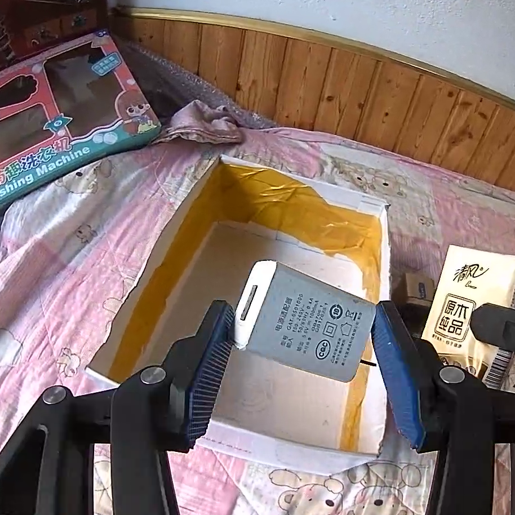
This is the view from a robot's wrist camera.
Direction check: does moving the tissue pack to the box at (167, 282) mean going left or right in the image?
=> left
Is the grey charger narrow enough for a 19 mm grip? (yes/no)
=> no
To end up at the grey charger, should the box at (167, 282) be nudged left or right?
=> right
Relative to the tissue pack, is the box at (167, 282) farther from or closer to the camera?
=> farther
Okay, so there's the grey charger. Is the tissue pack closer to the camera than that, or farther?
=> farther
